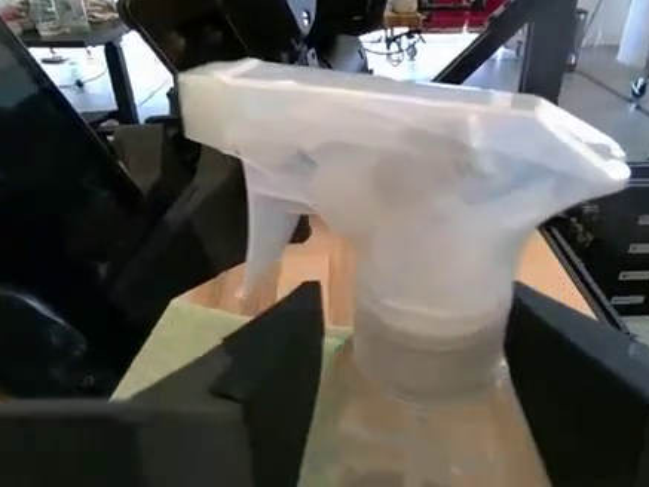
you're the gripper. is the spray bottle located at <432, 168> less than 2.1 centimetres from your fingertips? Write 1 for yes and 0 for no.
0
